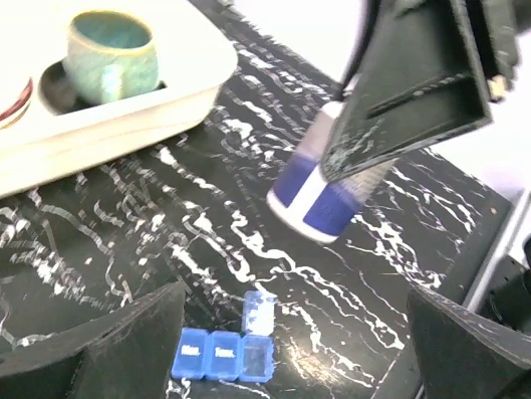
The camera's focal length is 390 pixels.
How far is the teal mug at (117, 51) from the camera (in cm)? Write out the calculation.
True size ≈ 10.4 cm
Endpoints: (63, 64), (153, 44)
Size in the image = sqrt((153 - 63)^2 + (64 - 44)^2) = 92 px
Depth = focal length * true size / size in the image = 390 * 10.4 / 92 = 44.1 cm
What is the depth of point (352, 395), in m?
0.37
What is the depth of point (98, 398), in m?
0.09
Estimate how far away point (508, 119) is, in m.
0.65
